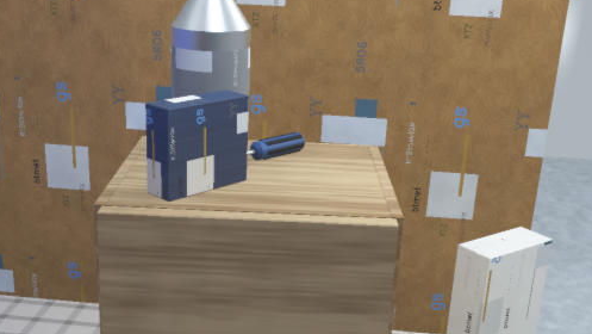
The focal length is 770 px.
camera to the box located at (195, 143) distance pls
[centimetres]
58.8
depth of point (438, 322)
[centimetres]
108.6
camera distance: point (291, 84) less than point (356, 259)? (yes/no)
no
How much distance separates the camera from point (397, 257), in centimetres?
58.1
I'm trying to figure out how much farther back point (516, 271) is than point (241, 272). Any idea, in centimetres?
21.9
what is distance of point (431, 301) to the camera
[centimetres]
107.7
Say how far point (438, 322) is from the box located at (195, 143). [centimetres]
61.8
